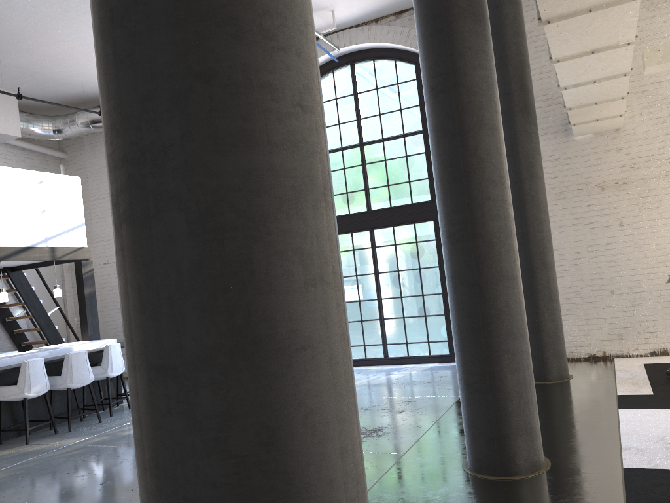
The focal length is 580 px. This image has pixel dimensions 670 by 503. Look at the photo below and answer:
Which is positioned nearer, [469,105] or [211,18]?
[211,18]

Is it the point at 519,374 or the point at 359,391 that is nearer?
the point at 519,374

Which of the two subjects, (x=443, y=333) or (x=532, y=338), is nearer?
(x=532, y=338)

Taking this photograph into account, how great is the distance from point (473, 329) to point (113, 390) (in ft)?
20.5

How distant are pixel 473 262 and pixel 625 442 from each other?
185 centimetres

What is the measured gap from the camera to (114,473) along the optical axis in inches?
199

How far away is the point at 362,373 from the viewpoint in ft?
28.9

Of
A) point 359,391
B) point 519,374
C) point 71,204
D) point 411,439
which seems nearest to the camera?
point 519,374

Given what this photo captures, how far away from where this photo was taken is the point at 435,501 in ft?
12.0

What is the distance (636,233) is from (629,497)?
5048 millimetres

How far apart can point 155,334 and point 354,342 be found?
8.56 metres

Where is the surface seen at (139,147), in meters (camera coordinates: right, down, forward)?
(-0.40, -0.23, 1.19)

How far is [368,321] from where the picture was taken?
953cm

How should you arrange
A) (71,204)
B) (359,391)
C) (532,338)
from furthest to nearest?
(71,204)
(359,391)
(532,338)

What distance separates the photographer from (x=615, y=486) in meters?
3.55

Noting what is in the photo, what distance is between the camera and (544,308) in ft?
22.1

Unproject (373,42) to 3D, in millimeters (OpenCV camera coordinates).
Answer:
(598, -3404, 9058)

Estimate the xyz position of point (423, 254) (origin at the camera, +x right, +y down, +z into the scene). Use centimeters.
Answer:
(138, -9, 911)

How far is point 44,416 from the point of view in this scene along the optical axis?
24.2 feet

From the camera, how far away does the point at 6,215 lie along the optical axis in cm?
786

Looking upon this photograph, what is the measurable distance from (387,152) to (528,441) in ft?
20.3

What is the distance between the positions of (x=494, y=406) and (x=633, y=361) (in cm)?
433

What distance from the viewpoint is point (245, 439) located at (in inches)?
45.0
